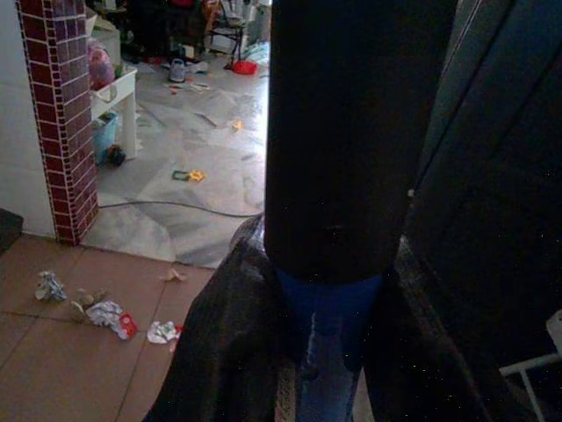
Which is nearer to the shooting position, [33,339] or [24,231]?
[33,339]

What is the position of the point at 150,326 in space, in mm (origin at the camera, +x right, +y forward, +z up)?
(-363, 997, -335)

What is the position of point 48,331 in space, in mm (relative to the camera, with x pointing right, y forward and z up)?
(-599, 926, -322)

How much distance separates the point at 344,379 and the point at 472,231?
3.450ft

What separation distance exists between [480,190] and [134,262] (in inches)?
41.49

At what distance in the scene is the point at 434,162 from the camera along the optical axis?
3.174 ft

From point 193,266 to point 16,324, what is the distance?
49.2cm

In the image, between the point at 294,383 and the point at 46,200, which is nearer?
the point at 294,383

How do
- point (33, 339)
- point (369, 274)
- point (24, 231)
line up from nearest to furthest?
point (369, 274) → point (33, 339) → point (24, 231)

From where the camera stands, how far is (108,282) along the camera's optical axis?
3.561 feet

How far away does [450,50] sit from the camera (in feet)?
2.794

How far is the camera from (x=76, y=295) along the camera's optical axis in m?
1.025

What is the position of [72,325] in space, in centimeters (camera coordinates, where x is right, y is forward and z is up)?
(-55.4, 95.2, -31.8)

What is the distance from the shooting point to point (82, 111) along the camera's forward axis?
1030 millimetres

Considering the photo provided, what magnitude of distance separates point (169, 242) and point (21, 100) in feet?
1.964

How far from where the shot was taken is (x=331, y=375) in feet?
0.246

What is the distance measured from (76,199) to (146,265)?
29.5 centimetres

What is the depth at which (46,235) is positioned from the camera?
3.833 feet

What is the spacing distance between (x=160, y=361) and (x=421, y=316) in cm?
100.4

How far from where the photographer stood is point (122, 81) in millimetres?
1381

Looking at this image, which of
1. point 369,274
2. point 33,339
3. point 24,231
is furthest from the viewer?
point 24,231

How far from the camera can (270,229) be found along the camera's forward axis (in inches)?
2.58
